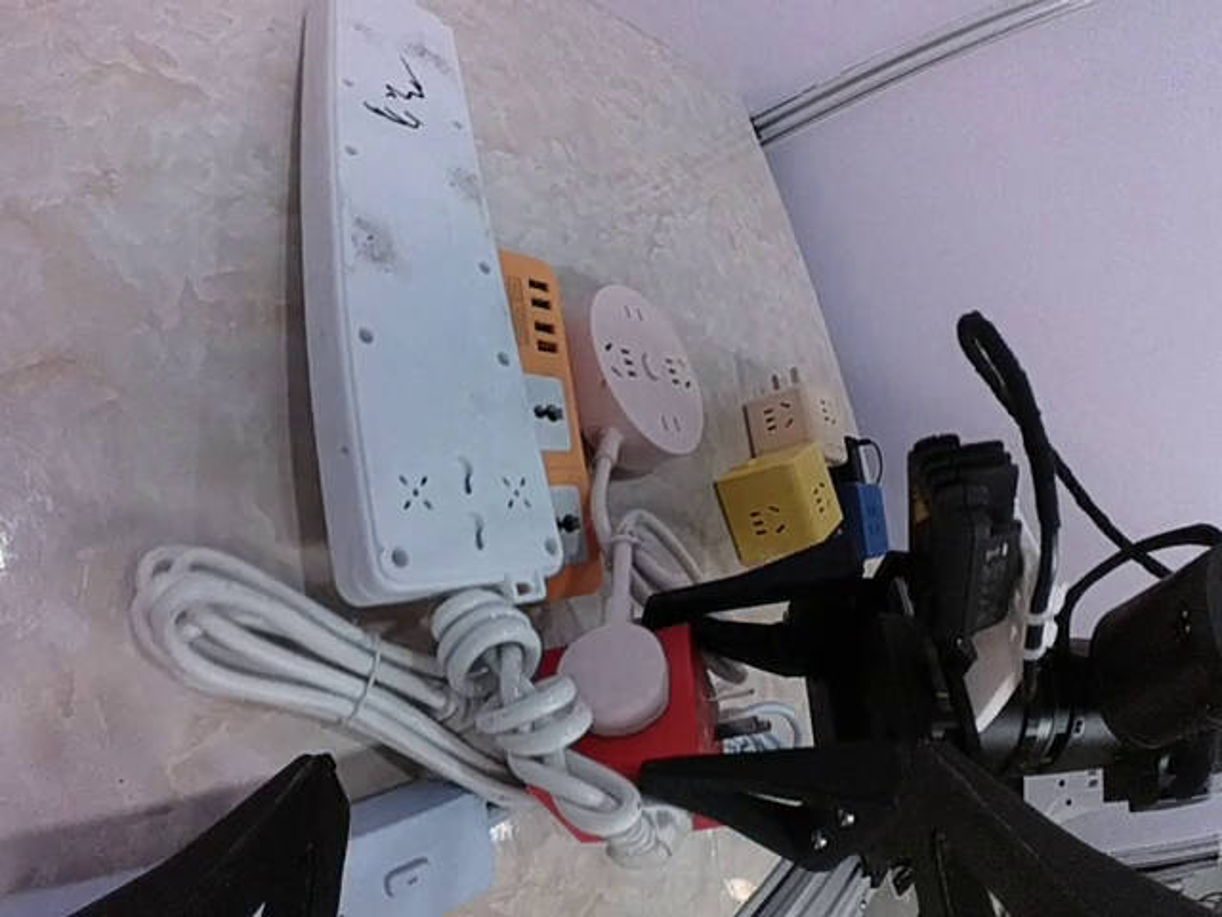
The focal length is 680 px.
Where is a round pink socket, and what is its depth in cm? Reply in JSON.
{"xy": [634, 369], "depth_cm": 34.6}
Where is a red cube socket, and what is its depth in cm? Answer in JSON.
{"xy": [671, 747], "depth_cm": 19.6}
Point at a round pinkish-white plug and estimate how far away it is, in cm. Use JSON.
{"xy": [615, 686], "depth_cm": 20.4}
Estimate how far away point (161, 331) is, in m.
0.198
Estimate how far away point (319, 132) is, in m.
0.221
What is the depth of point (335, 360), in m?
0.200
